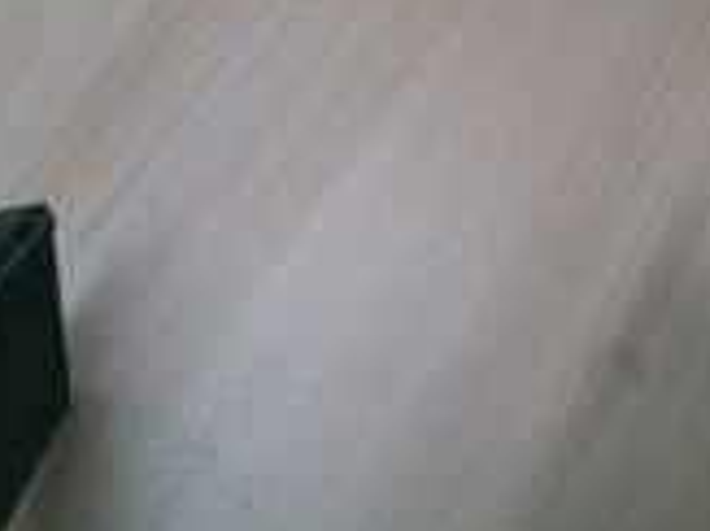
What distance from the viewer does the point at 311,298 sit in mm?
110

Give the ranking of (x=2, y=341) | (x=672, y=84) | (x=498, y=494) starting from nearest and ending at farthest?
(x=2, y=341), (x=498, y=494), (x=672, y=84)

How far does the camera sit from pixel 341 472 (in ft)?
0.334

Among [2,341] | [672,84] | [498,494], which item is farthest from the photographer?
[672,84]

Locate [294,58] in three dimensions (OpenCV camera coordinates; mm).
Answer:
(-8, -28, 125)

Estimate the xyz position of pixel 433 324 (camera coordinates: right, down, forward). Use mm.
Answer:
(9, 7, 109)

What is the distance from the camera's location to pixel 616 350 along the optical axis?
0.355ft

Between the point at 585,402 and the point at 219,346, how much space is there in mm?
41

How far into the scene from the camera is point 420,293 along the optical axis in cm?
11.1

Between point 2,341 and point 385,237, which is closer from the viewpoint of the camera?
point 2,341

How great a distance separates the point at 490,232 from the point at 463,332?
0.044ft

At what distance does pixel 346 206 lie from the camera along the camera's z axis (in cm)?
11.5

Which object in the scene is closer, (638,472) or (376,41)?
(638,472)

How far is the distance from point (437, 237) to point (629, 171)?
0.026 m

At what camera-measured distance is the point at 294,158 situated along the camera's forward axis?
0.387 ft

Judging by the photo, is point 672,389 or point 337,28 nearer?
point 672,389

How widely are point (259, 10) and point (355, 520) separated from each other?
2.71 inches

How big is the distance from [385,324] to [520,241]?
2.0 centimetres

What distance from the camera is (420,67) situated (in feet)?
0.408

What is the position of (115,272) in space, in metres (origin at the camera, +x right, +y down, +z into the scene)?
(-0.028, 0.001, 0.111)

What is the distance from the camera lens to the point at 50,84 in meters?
0.122

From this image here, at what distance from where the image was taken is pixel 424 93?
123 mm
